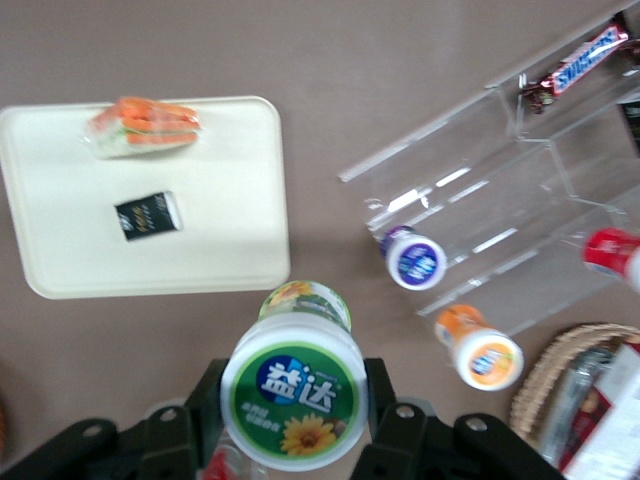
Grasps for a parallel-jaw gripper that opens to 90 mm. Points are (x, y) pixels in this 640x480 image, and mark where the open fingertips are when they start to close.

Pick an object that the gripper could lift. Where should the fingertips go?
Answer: [[118, 90], [128, 162]]

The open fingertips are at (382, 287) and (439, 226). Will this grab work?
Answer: Yes

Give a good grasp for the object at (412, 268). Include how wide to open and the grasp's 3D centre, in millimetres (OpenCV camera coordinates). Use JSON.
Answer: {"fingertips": [[384, 280], [437, 234]], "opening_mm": 75, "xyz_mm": [93, 19, 415]}

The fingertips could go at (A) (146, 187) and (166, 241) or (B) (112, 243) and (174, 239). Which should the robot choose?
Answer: A

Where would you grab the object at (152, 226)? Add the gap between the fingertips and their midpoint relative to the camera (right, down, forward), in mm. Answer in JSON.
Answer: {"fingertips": [[143, 189], [160, 240]], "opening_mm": 74, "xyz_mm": [-241, -35, 537]}

